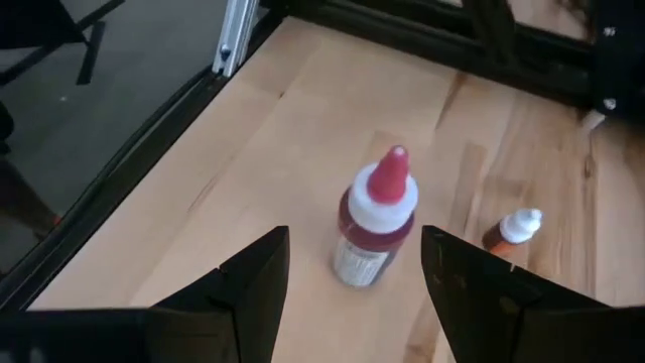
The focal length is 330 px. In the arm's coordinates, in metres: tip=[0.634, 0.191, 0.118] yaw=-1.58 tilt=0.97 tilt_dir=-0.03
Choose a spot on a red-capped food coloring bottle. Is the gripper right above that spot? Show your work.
Red-capped food coloring bottle: at (375, 227)
Going straight down, the gripper lands at: (340, 316)
Error right in the image ≈ 0.010 m
Error up in the image ≈ 0.015 m
Image right, in the arm's axes = (cos(yaw), sin(yaw)) = (cos(-1.58), sin(-1.58)) = (-0.009, -1.000)
Image up, in the arm's axes = (-sin(yaw), cos(yaw)) = (1.000, -0.009)
Move = error right × image right + error up × image up = 0.010 × (-0.009, -1.000) + 0.015 × (1.000, -0.009) = (0.015, -0.010) m
New position = tip + move = (0.634, 0.191) + (0.015, -0.010) = (0.649, 0.181) m
Distance to move = √(0.015² + (-0.010)²) = 0.018 m
Lined up (within 0.02 m)? 0.018 < 0.02, so yes
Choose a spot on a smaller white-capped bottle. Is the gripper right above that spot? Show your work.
Smaller white-capped bottle: at (509, 234)
Going straight down, the gripper lands at: (340, 316)
Error right in the image ≈ 0.102 m
Error up in the image ≈ 0.041 m
Image right, in the arm's axes = (cos(yaw), sin(yaw)) = (cos(-1.58), sin(-1.58)) = (-0.009, -1.000)
Image up, in the arm's axes = (-sin(yaw), cos(yaw)) = (1.000, -0.009)
Move = error right × image right + error up × image up = 0.102 × (-0.009, -1.000) + 0.041 × (1.000, -0.009) = (0.040, -0.102) m
New position = tip + move = (0.634, 0.191) + (0.040, -0.102) = (0.674, 0.089) m
Distance to move = √(0.040² + (-0.102)²) = 0.110 m
Lined up (within 0.02 m)? 0.110 ≥ 0.02, so no
